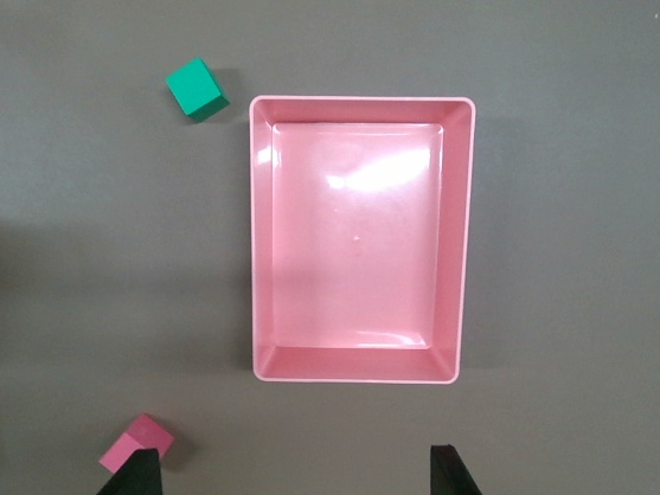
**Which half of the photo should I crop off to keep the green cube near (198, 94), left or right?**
right

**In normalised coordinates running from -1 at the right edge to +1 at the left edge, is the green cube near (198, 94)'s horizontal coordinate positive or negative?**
positive

